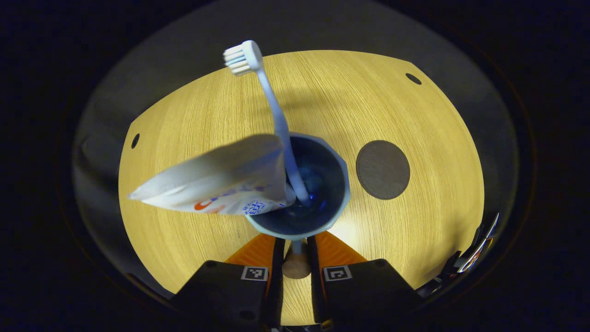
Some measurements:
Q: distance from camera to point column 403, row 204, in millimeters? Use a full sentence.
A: Point column 403, row 204 is at a depth of 194 mm.
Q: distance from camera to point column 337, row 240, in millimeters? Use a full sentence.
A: Point column 337, row 240 is at a depth of 103 mm.
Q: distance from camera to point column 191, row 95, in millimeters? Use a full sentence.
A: Point column 191, row 95 is at a depth of 269 mm.
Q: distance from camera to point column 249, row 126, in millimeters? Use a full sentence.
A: Point column 249, row 126 is at a depth of 240 mm.
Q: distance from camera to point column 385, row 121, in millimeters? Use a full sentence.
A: Point column 385, row 121 is at a depth of 228 mm.
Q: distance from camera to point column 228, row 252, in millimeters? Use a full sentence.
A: Point column 228, row 252 is at a depth of 193 mm.
